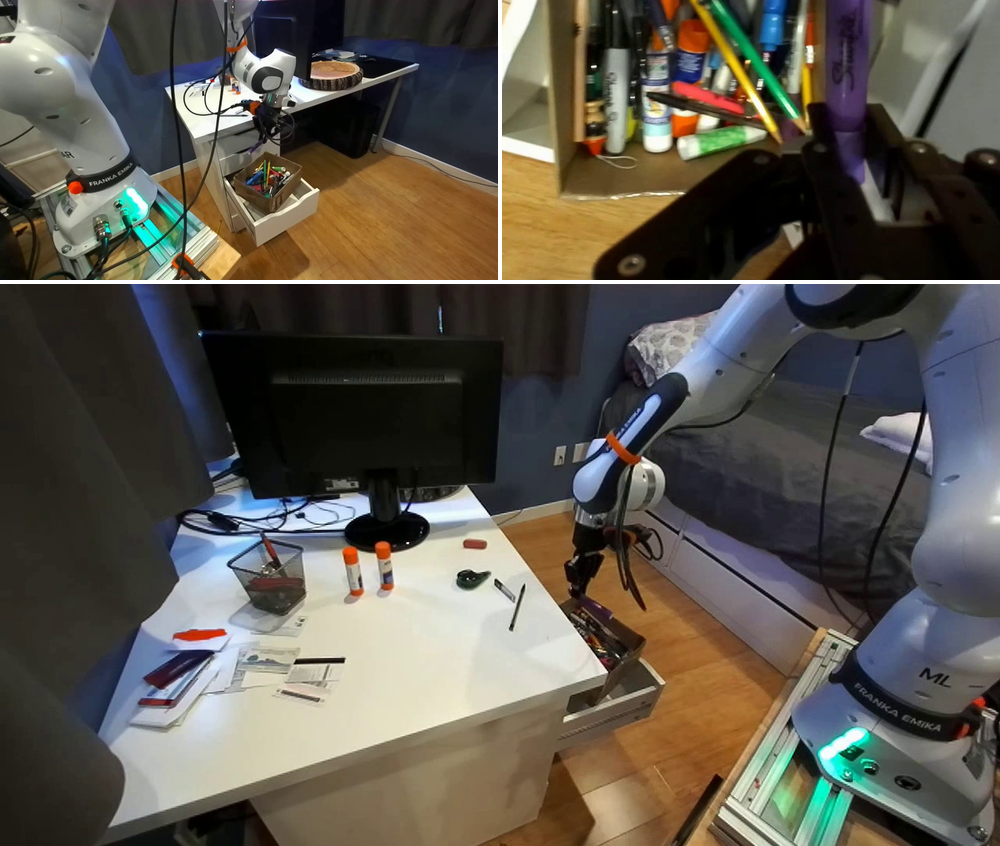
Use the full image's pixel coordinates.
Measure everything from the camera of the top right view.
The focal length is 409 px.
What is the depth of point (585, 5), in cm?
29.1
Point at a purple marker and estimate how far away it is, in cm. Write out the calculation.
Pixel: (850, 7)
Opposite edges: (827, 33), (870, 34)
Span in the image = sqrt((870 - 827)^2 + (34 - 33)^2) = 43 px
True span ≈ 1.6 cm
Distance from the camera = focal length * true span / span in the image = 409 * 1.6 / 43 = 15.2 cm
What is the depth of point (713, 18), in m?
0.309
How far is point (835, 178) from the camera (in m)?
0.104
